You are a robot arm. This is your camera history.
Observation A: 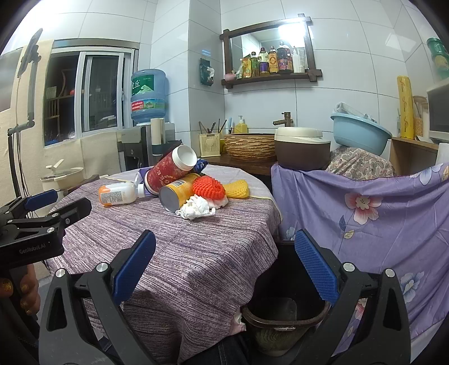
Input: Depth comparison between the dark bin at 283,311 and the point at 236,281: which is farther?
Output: The dark bin at 283,311.
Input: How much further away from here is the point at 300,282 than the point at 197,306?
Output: Approximately 0.286 m.
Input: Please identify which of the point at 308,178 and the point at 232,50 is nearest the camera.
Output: The point at 308,178.
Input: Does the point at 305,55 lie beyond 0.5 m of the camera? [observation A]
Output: Yes.
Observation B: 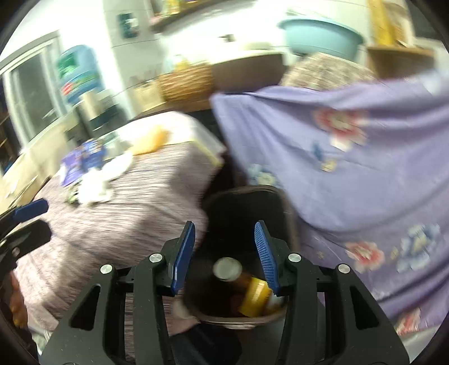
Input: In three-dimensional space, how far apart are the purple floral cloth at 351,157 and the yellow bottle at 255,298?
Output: Approximately 0.402 m.
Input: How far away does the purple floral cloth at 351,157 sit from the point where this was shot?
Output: Approximately 0.336 m.
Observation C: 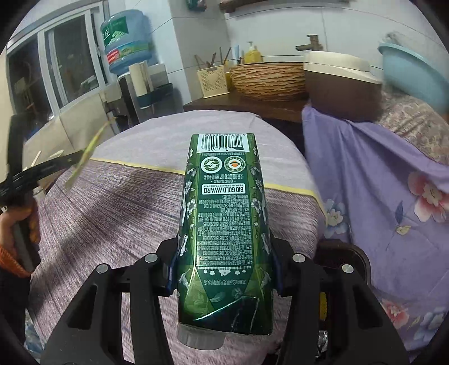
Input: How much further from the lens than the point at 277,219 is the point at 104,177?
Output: Approximately 0.158 m.
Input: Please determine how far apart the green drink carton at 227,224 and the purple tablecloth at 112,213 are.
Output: Approximately 0.258 m.
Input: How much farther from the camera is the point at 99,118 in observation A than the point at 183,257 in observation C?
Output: 0.926 m.
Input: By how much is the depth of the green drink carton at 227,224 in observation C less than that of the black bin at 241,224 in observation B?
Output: 0.389 m.
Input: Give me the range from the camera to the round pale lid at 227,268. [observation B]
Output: Approximately 0.386 m.
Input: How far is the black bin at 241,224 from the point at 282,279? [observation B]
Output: Approximately 0.413 m.
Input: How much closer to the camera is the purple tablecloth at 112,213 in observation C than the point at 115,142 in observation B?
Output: 0.090 m.
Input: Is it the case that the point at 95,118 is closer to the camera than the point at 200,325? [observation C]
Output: No.
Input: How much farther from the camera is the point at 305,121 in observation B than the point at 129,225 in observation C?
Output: 0.195 m.
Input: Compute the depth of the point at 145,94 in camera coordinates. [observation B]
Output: Approximately 0.823 m.
